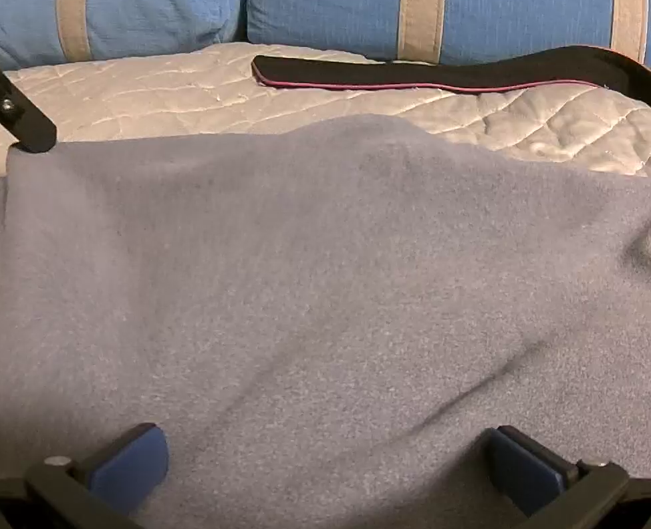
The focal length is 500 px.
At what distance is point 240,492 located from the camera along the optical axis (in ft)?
0.417

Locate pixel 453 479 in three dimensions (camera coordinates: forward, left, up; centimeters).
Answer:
(12.8, -3.6, -6.0)

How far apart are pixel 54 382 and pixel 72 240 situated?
0.078 meters

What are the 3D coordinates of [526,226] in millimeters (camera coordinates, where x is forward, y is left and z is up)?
(206, -88, 18)

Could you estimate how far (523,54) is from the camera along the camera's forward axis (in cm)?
44.6

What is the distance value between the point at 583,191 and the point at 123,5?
506 mm

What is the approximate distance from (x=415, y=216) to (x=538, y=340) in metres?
0.073

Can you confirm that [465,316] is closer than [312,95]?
Yes

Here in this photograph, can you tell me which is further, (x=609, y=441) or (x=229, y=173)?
(x=229, y=173)

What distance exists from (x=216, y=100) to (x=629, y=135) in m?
0.342

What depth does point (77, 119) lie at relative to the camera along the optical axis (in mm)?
342

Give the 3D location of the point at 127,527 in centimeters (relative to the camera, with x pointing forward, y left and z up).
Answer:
(6.5, 3.1, -4.0)

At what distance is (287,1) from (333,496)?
0.488m

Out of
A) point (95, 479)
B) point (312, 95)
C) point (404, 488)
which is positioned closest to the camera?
point (95, 479)

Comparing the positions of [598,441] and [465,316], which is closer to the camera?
[598,441]

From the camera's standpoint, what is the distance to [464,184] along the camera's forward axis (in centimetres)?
22.0

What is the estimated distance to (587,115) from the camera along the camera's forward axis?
366mm

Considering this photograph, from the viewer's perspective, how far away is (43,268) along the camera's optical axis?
175mm

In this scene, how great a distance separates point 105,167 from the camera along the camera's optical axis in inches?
8.25

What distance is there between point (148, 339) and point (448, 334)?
0.345ft

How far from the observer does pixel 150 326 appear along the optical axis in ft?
0.558

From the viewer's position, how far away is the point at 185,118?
356 millimetres

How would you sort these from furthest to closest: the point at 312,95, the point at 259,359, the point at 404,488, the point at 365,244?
1. the point at 312,95
2. the point at 365,244
3. the point at 259,359
4. the point at 404,488
